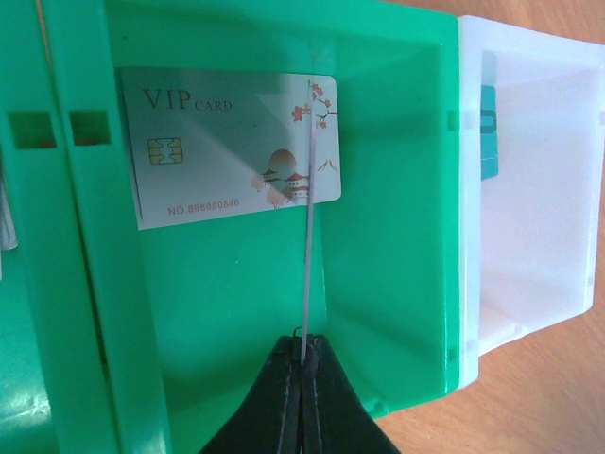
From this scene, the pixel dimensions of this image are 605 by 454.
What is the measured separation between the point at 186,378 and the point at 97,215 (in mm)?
120

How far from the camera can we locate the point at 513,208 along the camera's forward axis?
229 mm

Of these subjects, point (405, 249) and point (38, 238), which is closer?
point (38, 238)

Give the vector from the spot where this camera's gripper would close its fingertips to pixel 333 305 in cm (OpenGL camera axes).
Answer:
(1.7, -1.0, -10.3)

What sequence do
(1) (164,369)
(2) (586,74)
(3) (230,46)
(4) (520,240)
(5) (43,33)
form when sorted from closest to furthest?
(5) (43,33) → (3) (230,46) → (1) (164,369) → (2) (586,74) → (4) (520,240)

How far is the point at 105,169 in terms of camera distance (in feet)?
0.24

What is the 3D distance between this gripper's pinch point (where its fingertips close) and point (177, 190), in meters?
0.07

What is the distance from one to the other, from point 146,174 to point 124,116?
2.0 cm

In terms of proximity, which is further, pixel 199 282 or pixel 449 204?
pixel 199 282

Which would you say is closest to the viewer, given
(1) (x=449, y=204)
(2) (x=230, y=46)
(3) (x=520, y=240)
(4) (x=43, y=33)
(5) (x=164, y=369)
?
(4) (x=43, y=33)

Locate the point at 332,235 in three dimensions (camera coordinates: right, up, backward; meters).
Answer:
(0.017, -0.005, -0.187)

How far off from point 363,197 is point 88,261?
11.5cm

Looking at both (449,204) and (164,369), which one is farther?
(164,369)

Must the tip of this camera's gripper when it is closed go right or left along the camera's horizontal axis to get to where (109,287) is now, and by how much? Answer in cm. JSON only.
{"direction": "left", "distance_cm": 4.1}

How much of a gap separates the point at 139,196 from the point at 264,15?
7.2cm

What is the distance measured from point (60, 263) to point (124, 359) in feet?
0.08

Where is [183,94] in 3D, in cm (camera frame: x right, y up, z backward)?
(-4.0, 4.5, -12.9)

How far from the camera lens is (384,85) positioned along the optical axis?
0.469 ft

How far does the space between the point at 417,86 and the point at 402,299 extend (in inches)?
3.30

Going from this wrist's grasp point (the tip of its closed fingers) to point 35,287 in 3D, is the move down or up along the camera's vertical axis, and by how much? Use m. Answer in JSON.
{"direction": "up", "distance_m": 0.022}

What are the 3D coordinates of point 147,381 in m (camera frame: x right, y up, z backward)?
(-0.034, -0.036, -0.083)

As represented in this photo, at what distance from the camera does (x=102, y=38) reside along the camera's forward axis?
7.2cm

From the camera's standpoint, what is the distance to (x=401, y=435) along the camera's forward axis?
25.9 cm

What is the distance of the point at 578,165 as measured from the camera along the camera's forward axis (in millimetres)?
197

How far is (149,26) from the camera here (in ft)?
0.29

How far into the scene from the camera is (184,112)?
130mm

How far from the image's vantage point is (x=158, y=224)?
0.429 ft
